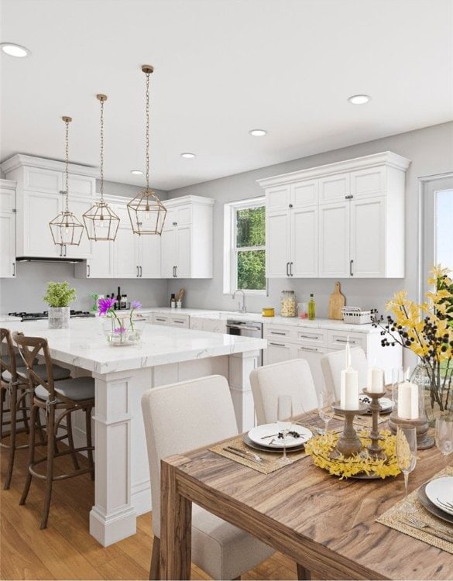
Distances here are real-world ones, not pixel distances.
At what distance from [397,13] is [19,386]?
3223mm

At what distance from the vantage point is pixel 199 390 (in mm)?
1795

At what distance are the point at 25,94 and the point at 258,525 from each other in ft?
11.7

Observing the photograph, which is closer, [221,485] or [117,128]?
[221,485]

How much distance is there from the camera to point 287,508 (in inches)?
44.9

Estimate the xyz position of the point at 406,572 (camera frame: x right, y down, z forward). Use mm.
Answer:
(358, 559, 893)

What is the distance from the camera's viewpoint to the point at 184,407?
173cm

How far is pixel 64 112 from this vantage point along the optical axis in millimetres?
3854

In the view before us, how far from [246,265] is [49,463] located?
4031 mm

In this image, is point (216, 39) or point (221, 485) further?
point (216, 39)

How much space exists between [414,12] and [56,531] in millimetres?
3387

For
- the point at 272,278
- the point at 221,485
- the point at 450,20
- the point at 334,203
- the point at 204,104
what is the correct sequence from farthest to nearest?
the point at 272,278, the point at 334,203, the point at 204,104, the point at 450,20, the point at 221,485

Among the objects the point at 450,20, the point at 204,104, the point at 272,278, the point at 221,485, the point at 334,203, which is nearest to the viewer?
the point at 221,485

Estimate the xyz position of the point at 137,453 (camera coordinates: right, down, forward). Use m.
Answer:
(-0.51, 0.94, 2.58)

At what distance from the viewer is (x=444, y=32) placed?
2.61 meters

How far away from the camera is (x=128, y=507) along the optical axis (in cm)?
238

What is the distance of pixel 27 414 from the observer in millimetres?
4168

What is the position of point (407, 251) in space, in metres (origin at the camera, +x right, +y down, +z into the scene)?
(1.75, -0.38, 4.34)

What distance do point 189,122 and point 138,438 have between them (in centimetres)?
282

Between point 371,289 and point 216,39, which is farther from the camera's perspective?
point 371,289

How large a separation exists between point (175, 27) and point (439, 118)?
2.55 m

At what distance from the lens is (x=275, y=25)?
8.36 feet

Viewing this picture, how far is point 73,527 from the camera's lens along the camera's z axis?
8.07 feet
